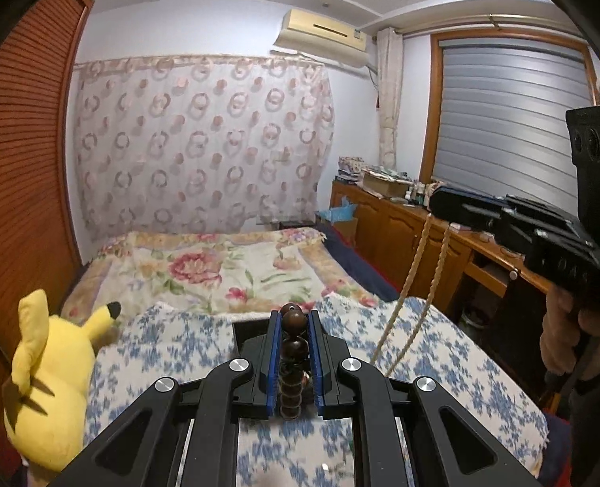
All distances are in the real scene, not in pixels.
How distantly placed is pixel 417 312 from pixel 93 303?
3.369ft

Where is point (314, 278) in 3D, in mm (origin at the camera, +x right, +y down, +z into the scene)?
(66, 160, 1092)

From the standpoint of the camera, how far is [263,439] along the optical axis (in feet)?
0.707

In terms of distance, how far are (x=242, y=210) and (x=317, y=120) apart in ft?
3.536

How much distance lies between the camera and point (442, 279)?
1320 millimetres

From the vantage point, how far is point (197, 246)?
49.11 inches

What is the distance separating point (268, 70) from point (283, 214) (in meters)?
1.358

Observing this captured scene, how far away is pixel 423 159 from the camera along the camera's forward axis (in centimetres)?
181.5

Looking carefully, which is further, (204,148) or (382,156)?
(382,156)

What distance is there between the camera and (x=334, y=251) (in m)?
1.370

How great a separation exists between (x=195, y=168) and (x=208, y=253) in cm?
98.7

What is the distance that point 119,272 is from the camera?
2.812ft

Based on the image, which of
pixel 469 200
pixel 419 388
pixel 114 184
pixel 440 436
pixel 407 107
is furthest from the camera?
pixel 407 107

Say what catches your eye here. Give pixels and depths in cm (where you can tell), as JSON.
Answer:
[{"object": "dark brown wooden bead bracelet", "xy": [293, 356]}, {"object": "blue floral blanket", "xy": [434, 356], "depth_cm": 35.6}, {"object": "yellow plush toy", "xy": [46, 380]}, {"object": "necklace", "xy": [408, 281]}, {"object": "wooden sideboard", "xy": [394, 226], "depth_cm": 168.6}, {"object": "rose-print quilt", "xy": [224, 269], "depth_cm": 107.8}]

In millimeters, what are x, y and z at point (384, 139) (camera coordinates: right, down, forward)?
(781, -976, 2015)

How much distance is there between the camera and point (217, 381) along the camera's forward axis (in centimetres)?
6.6

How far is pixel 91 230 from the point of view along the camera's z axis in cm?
154.8

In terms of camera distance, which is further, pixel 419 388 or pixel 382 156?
pixel 382 156
